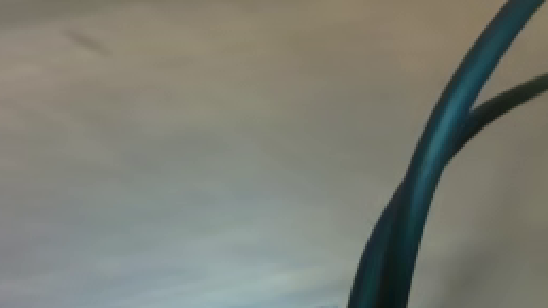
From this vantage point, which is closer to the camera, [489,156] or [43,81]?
[489,156]

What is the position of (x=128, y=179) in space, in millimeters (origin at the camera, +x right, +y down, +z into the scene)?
(-66, 11, 339)

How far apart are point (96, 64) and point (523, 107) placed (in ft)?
0.723

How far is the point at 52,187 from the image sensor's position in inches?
13.35

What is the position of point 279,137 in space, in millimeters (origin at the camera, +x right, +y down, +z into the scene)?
(4, -9, 344)

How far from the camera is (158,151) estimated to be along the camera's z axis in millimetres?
344

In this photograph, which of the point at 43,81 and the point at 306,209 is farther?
the point at 43,81

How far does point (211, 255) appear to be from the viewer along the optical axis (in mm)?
322

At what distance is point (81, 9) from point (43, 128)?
6.7cm

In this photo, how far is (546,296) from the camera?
1.005 ft

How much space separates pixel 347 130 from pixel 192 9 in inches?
4.26

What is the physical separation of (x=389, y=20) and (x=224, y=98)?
10.0cm

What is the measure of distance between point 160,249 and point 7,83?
0.117 m

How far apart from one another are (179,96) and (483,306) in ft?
0.585

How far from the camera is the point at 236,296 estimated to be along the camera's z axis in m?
0.315

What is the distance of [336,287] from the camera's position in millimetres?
314

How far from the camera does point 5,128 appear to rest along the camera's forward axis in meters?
0.352

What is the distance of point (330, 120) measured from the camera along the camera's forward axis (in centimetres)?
34.7

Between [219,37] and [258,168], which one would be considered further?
[219,37]

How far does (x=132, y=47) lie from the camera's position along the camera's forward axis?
0.368 metres

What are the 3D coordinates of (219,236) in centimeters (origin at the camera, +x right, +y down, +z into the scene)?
(-2.3, 3.7, 32.5)
